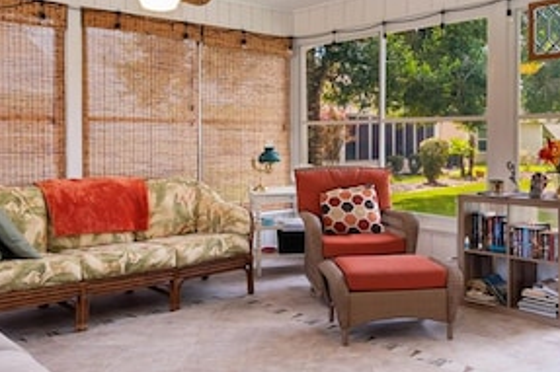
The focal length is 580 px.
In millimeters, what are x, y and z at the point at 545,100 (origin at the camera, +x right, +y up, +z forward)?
(2061, 667, 4252)

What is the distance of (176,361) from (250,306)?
109cm

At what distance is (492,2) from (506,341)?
8.76 feet

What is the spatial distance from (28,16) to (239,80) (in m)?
2.01

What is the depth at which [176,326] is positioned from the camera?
12.8 feet

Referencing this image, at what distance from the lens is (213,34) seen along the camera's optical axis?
5.70 metres

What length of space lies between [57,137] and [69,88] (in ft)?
1.35

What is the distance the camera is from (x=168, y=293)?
455 cm

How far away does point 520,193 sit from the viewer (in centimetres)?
412

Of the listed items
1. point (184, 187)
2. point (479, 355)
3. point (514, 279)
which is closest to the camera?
point (479, 355)

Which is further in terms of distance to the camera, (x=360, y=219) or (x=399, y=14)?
(x=399, y=14)

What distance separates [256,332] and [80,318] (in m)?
1.13

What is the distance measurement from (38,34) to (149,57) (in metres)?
0.93

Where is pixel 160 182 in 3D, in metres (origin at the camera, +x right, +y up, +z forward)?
(-0.97, 0.05, 4.95)

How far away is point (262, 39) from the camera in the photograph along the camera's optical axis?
6.07 metres

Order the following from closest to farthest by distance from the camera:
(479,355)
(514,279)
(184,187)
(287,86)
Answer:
1. (479,355)
2. (514,279)
3. (184,187)
4. (287,86)

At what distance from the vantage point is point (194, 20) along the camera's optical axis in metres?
5.55

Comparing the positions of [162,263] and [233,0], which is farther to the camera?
[233,0]

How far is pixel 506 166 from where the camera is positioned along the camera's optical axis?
447cm

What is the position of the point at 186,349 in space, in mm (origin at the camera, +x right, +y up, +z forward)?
(-518, -931, 3462)

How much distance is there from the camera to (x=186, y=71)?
554 cm

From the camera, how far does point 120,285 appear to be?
4068mm

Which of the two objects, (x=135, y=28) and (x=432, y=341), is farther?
(x=135, y=28)
